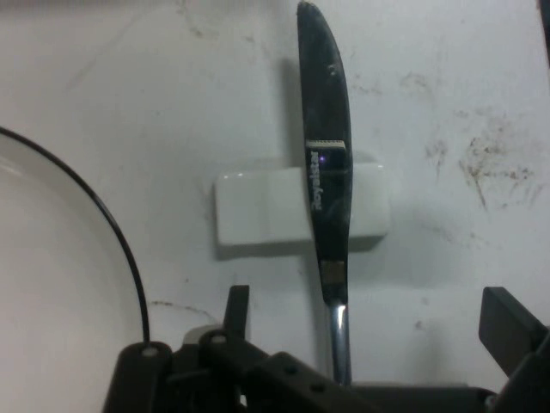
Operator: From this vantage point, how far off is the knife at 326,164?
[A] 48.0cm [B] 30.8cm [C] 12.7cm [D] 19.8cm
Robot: D
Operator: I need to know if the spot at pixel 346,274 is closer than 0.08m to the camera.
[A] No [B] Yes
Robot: A
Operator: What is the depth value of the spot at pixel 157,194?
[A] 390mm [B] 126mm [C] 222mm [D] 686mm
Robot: C
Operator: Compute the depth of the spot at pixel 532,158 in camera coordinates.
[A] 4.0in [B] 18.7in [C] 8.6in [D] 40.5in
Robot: C
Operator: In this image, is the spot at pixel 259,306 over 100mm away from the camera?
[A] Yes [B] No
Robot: A
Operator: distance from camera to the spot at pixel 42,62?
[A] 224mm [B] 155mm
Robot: A
